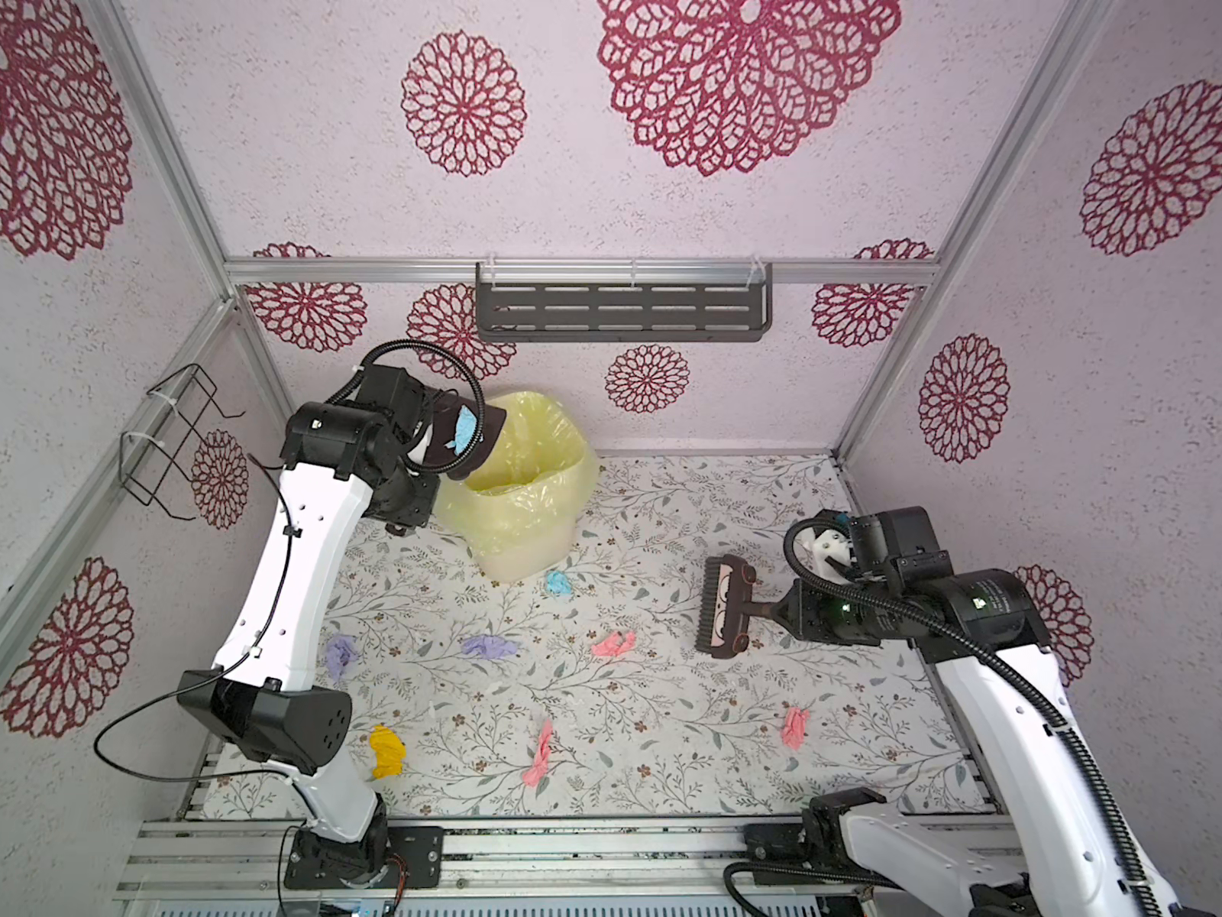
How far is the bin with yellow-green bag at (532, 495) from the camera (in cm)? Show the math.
Real span: about 26.0 cm
Edge pixels: (479, 559), (585, 431)
Apparent span = sqrt((585 - 479)^2 + (559 - 431)^2) = 166 px
Focal length: about 570 px
Distance from the camera = focal length * real span / apparent span = 570 * 26.0 / 166 = 89.3 cm
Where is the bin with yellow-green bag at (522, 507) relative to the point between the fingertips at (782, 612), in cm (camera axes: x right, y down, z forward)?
-33.0, -13.1, 10.1
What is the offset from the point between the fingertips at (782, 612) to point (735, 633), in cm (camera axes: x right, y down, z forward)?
-3.2, 4.5, 8.3
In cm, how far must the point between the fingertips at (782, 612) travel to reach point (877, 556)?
19.9
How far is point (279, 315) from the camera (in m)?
1.018
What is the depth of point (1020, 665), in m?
0.424
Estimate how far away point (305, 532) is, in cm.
45.8
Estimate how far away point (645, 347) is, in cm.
109.4
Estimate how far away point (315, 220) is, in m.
0.893
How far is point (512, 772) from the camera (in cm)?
82.9
